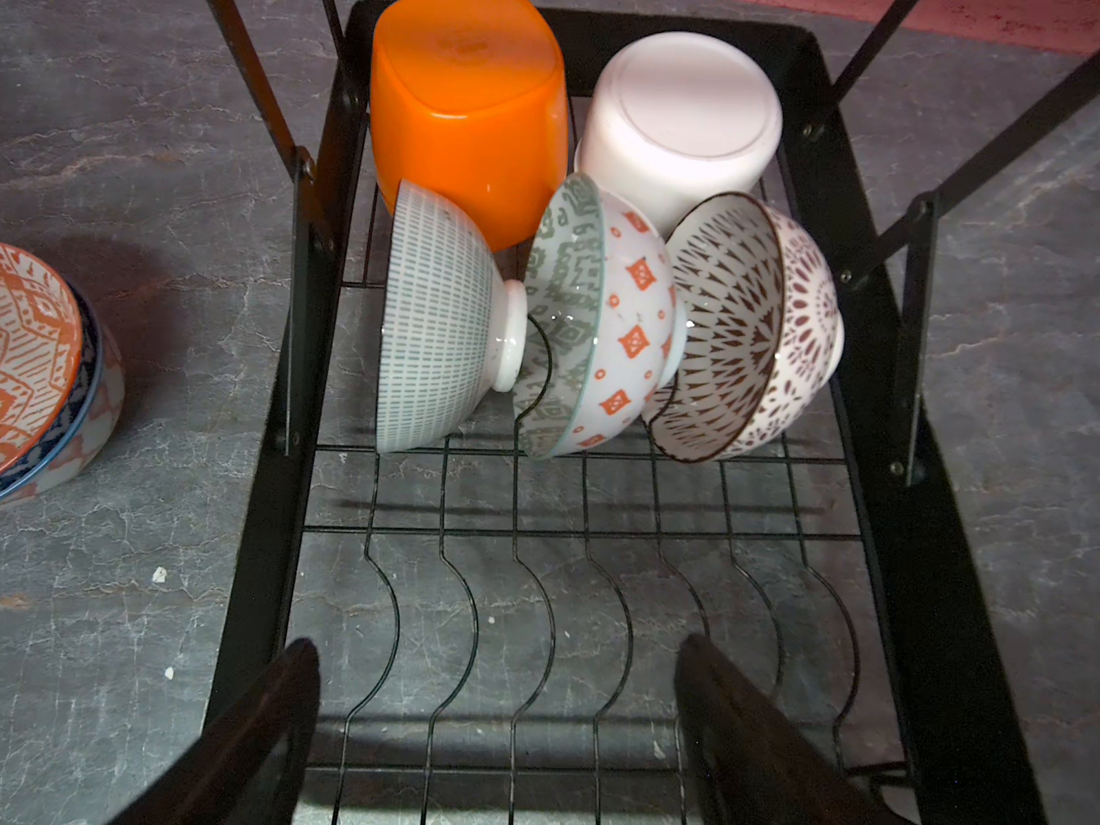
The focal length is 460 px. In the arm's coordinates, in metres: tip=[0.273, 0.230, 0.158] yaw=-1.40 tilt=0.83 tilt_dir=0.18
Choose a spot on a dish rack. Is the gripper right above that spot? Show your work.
Dish rack: pixel (498, 588)
Where the gripper would land: (491, 621)
Gap right in the image ≈ 0.004 m
Gap up in the image ≈ 0.015 m
Image right, in the arm's axes = (cos(yaw), sin(yaw)) = (cos(-1.40), sin(-1.40)) = (0.170, -0.985)
Image up, in the arm's axes = (-sin(yaw), cos(yaw)) = (0.985, 0.170)
Move = gap right * image right + gap up * image up = 0.004 * (0.170, -0.985) + 0.015 * (0.985, 0.170) = (0.015, -0.001) m
Target = tip + move = (0.273, 0.230) + (0.015, -0.001) = (0.288, 0.229) m
Length of the move = sqrt(0.015^2 + (-0.001)^2) = 0.015 m
Lined up (within 0.02 m)? 0.015 < 0.02, so yes
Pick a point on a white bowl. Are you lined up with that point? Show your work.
White bowl: pixel (681, 133)
Where the gripper would land: (491, 621)
Gap right in the image ≈ 0.099 m
Gap up in the image ≈ 0.217 m
Image right, in the arm's axes = (cos(yaw), sin(yaw)) = (cos(-1.40), sin(-1.40)) = (0.170, -0.985)
Image up, in the arm's axes = (-sin(yaw), cos(yaw)) = (0.985, 0.170)
Move = gap right * image right + gap up * image up = 0.099 * (0.170, -0.985) + 0.217 * (0.985, 0.170) = (0.231, -0.061) m
Target = tip + move = (0.273, 0.230) + (0.231, -0.061) = (0.504, 0.169) m
Length of the move = sqrt(0.231^2 + (-0.061)^2) = 0.239 m
Lined up (within 0.02 m)? 0.239 >= 0.02, so no
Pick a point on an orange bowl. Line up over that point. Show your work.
Orange bowl: pixel (470, 104)
Where the gripper would land: (491, 621)
Gap right in the image ≈ -0.007 m
Gap up in the image ≈ 0.202 m
Image right, in the arm's axes = (cos(yaw), sin(yaw)) = (cos(-1.40), sin(-1.40)) = (0.170, -0.985)
Image up, in the arm's axes = (-sin(yaw), cos(yaw)) = (0.985, 0.170)
Move = gap right * image right + gap up * image up = -0.007 * (0.170, -0.985) + 0.202 * (0.985, 0.170) = (0.198, 0.041) m
Target = tip + move = (0.273, 0.230) + (0.198, 0.041) = (0.471, 0.271) m
Length of the move = sqrt(0.198^2 + 0.041^2) = 0.202 m
Lined up to begin with (within 0.02 m)? 0.202 >= 0.02, so no
